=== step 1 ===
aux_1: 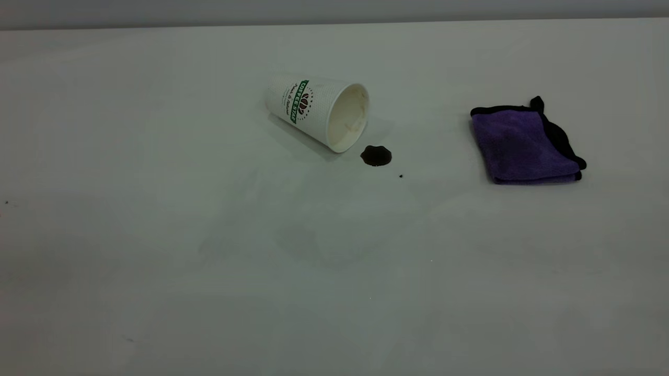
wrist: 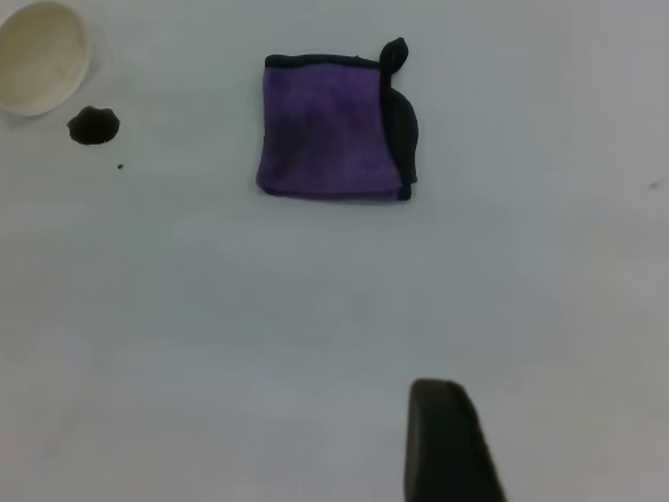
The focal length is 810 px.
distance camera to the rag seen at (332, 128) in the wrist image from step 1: 58.5 centimetres
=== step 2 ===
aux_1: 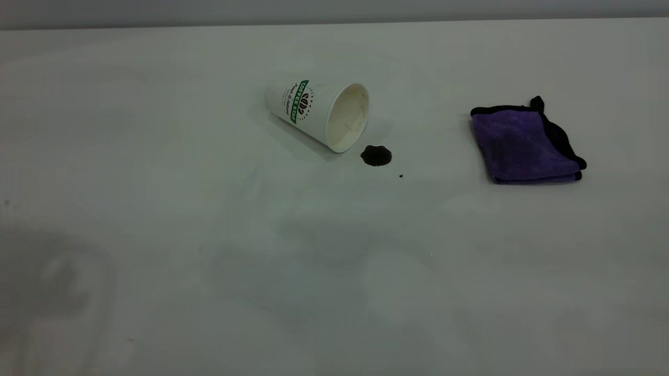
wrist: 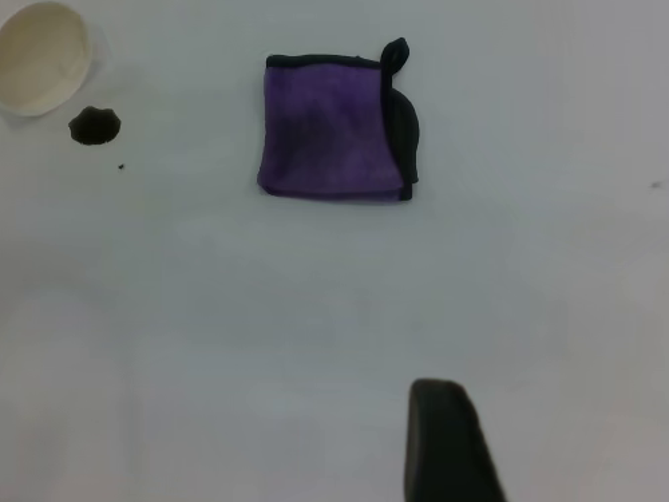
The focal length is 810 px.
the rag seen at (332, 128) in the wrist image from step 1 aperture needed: 10.9 centimetres
